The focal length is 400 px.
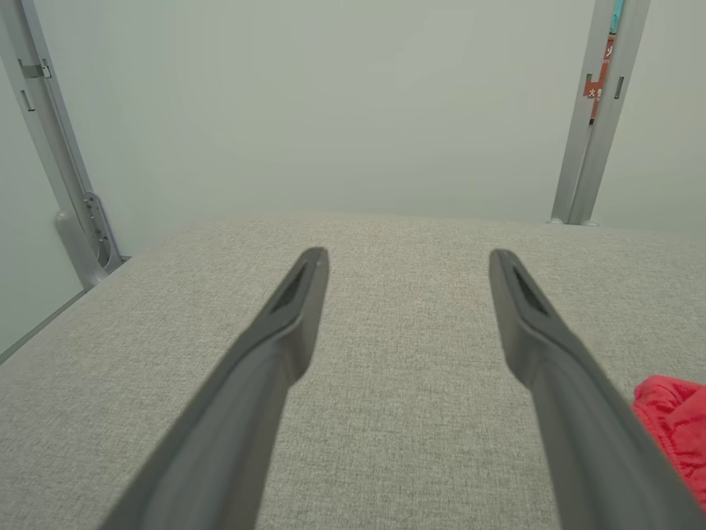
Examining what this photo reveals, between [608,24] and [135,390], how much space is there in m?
0.75

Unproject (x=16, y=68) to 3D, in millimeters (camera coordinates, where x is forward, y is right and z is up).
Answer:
(665, -548, 319)

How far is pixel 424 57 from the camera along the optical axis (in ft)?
2.08

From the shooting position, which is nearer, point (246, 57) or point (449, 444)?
point (449, 444)

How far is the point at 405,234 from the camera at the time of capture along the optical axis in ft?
1.38

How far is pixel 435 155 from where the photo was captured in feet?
2.35

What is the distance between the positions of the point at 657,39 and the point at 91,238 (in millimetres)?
1120

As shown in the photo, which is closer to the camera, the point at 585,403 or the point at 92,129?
the point at 585,403

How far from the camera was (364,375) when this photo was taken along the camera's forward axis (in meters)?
0.26

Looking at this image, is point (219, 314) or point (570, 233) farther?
point (570, 233)

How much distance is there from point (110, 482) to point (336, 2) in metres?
0.67

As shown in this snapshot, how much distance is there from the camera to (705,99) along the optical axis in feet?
1.88

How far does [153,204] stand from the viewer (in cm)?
89.8

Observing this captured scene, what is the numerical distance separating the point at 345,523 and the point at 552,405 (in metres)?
0.16

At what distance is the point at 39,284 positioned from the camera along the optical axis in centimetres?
77.1

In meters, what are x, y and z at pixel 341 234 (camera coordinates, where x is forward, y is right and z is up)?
(0.429, -0.012, 0.033)

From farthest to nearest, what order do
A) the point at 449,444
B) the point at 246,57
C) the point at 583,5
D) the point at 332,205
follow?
the point at 332,205
the point at 246,57
the point at 583,5
the point at 449,444

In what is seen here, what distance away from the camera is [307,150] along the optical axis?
2.504 feet

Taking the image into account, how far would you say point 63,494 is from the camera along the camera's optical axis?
0.22 meters

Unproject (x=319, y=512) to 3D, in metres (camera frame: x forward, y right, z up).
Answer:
(0.201, -0.016, -0.119)

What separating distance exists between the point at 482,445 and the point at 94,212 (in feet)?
3.19

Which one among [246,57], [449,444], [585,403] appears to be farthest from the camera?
[246,57]

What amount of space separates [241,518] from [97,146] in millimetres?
971
